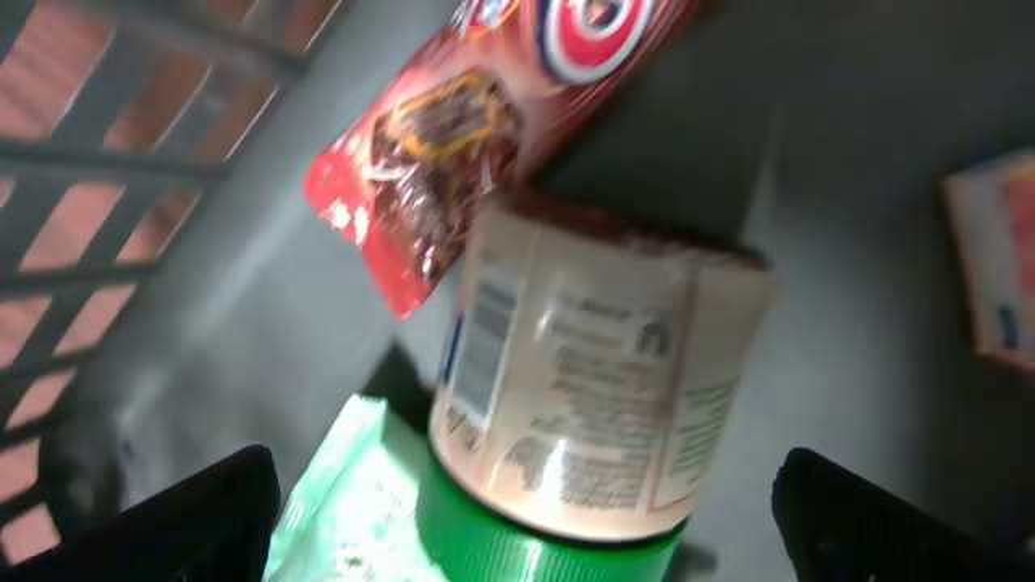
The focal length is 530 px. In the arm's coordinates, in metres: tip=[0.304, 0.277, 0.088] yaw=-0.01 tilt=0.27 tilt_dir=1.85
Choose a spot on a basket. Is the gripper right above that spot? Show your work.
Basket: pixel (97, 162)
Spot straight below the gripper: (517, 468)
Gap right in the picture ≈ -0.085 m
Gap up in the picture ≈ 0.056 m
Picture right, in the arm's axes = (cos(yaw), sin(yaw)) = (cos(-0.01), sin(-0.01)) = (1.000, -0.010)
Picture up, in the arm's axes = (-sin(yaw), cos(yaw)) = (0.010, 1.000)
Move = gap right · picture right + gap up · picture up = -0.085 · (1.000, -0.010) + 0.056 · (0.010, 1.000) = (-0.084, 0.057) m
New position = tip + move = (0.304, 0.277) + (-0.084, 0.057) = (0.220, 0.334) m
Length of the move = √((-0.084)² + 0.057²) = 0.102 m
Lined up (within 0.02 m)? 0.102 ≥ 0.02, so no
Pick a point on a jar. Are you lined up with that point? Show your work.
Jar: pixel (591, 388)
Spot straight below the gripper: (517, 468)
Gap right in the picture ≈ 0.013 m
Gap up in the picture ≈ 0.017 m
Picture right, in the arm's axes = (cos(yaw), sin(yaw)) = (cos(-0.01), sin(-0.01)) = (1.000, -0.010)
Picture up, in the arm's axes = (-sin(yaw), cos(yaw)) = (0.010, 1.000)
Move = gap right · picture right + gap up · picture up = 0.013 · (1.000, -0.010) + 0.017 · (0.010, 1.000) = (0.013, 0.017) m
New position = tip + move = (0.304, 0.277) + (0.013, 0.017) = (0.317, 0.294) m
Length of the move = √(0.013² + 0.017²) = 0.021 m
Lined up (within 0.02 m)? 0.021 ≥ 0.02, so no
